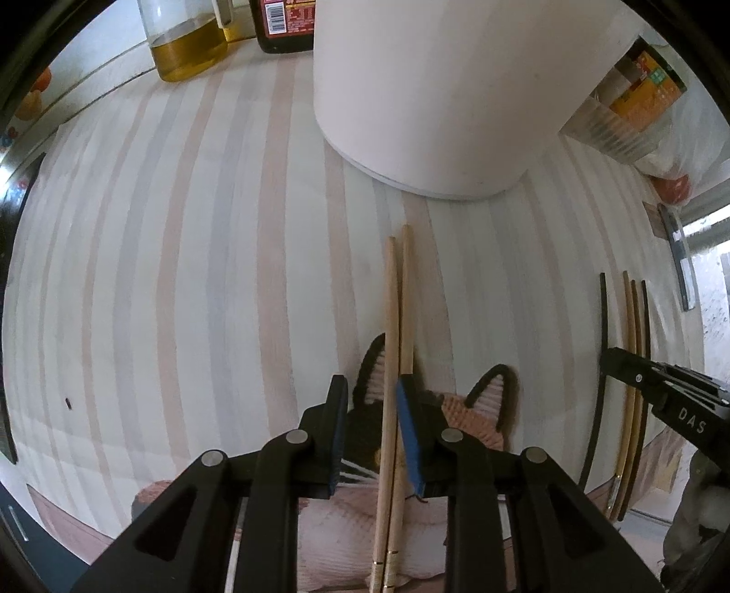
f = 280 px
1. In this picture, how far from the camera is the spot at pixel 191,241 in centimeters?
13.5
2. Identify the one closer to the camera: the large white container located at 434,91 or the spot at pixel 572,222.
large white container located at 434,91
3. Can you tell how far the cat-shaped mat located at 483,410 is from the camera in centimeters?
14.1
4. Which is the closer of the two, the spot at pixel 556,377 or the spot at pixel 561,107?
spot at pixel 561,107
